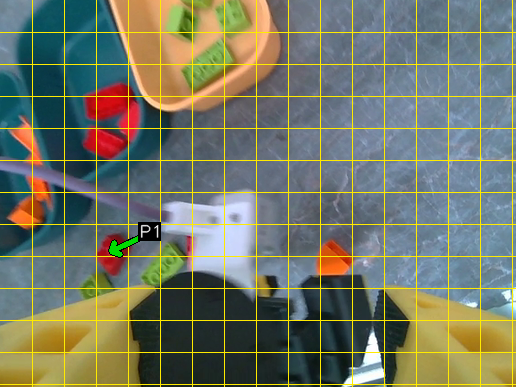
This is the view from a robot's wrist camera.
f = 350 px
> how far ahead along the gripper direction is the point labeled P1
288 mm
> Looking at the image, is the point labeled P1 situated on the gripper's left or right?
left
